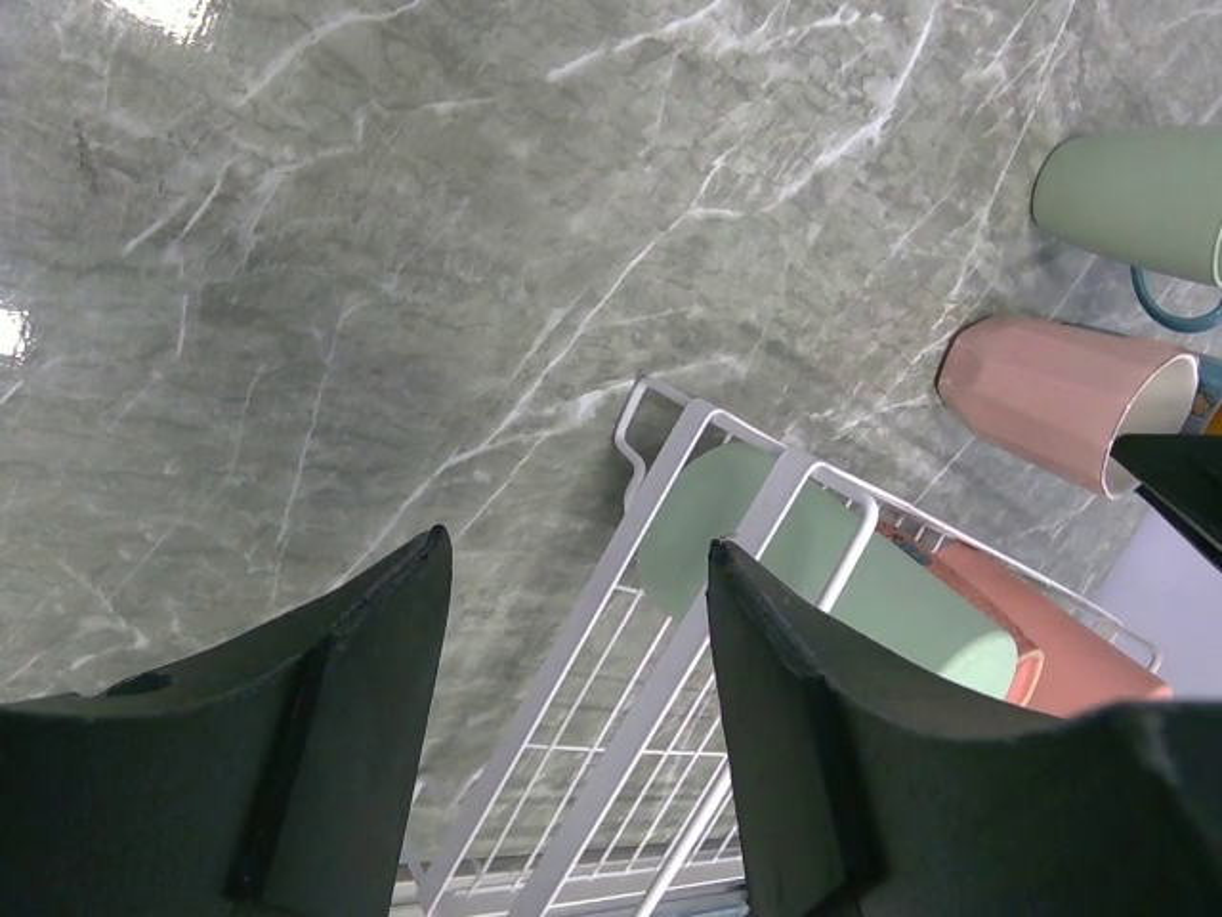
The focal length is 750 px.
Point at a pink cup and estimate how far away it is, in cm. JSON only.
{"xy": [1045, 390], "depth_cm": 39.8}
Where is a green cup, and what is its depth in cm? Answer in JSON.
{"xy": [1127, 195], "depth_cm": 39.2}
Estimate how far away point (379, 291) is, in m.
0.264
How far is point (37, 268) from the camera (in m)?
0.211
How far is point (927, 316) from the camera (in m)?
0.435
